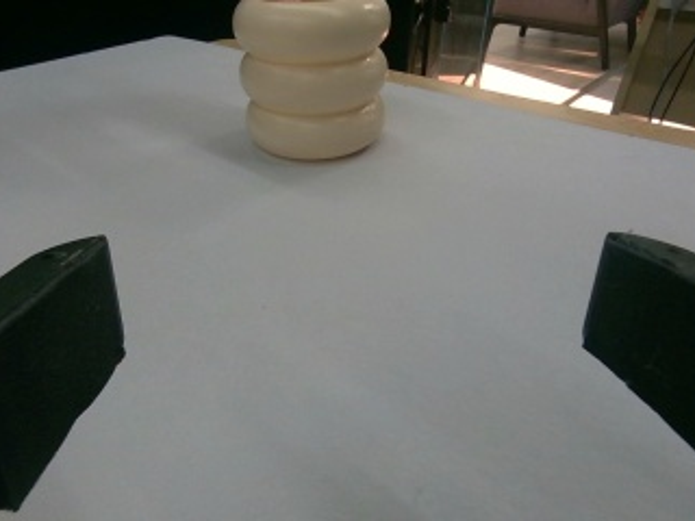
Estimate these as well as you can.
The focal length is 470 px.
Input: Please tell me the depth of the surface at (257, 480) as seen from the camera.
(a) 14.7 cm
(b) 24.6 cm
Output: (a)
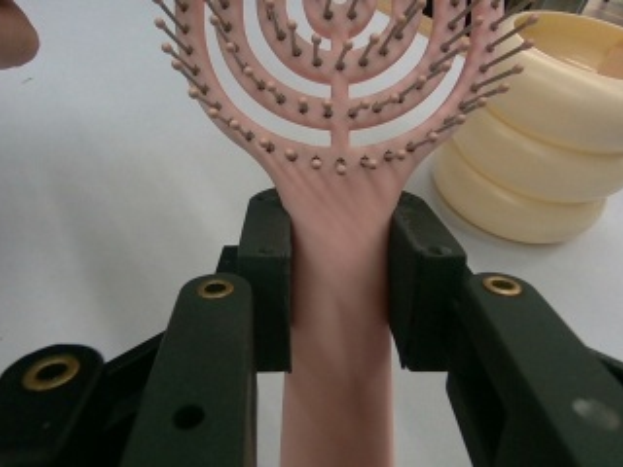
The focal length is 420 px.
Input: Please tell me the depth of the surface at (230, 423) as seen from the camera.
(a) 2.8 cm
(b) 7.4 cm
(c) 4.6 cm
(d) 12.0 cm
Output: (c)
